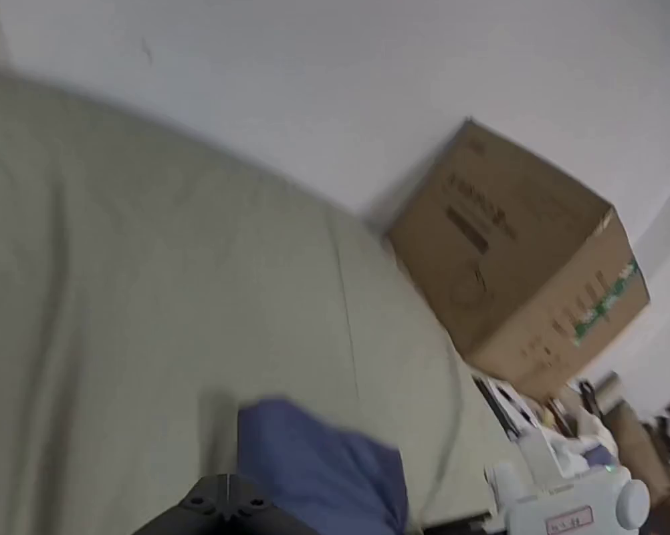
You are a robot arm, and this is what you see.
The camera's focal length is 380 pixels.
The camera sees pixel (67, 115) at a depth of 0.59 metres.
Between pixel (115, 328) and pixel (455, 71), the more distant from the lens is pixel (455, 71).
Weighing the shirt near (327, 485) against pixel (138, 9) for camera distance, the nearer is the shirt near (327, 485).
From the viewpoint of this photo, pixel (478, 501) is 0.46 metres away.
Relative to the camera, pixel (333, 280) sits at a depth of 0.69 metres.
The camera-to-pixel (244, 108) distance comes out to 0.98 metres.
